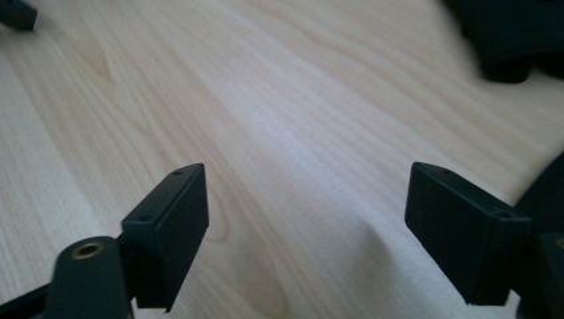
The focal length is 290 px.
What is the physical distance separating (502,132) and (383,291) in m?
0.099

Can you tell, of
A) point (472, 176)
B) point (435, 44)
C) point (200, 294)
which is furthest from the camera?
point (435, 44)

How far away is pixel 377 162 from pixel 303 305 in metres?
0.069

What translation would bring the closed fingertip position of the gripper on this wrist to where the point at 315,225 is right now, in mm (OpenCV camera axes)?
(5, 21, 7)

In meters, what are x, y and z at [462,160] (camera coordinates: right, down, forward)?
(0.084, 0.000, 0.133)

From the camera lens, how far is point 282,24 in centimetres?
18.1

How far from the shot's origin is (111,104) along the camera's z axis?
0.495ft

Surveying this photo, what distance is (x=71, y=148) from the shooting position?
0.138 m

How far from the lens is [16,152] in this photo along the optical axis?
137mm

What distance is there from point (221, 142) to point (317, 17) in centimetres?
10.7

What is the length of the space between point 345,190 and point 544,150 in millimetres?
98

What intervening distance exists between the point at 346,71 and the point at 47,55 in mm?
176

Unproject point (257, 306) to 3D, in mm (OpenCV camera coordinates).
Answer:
(-9, 54, 105)

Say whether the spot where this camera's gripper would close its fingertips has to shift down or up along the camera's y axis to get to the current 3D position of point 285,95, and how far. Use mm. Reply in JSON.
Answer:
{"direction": "up", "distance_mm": 41}

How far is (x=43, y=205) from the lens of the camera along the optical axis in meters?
0.124

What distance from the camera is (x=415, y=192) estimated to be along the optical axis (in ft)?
0.297

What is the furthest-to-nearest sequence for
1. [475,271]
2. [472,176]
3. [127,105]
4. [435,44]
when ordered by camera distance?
[435,44] > [127,105] > [472,176] > [475,271]

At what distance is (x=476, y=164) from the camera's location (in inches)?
5.20

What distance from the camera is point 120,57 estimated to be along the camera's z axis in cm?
16.8

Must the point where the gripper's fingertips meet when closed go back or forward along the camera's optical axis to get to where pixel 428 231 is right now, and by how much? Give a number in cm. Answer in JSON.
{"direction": "back", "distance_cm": 2.8}

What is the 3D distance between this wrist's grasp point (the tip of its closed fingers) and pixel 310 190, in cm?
1.6

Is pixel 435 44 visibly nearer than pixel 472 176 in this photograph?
No

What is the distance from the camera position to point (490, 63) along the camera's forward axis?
14.8cm

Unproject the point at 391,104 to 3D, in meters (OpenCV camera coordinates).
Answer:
(0.057, -0.028, 0.149)

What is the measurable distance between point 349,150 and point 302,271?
5.9cm

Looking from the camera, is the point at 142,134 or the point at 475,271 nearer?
the point at 475,271

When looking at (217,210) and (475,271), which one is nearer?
(475,271)
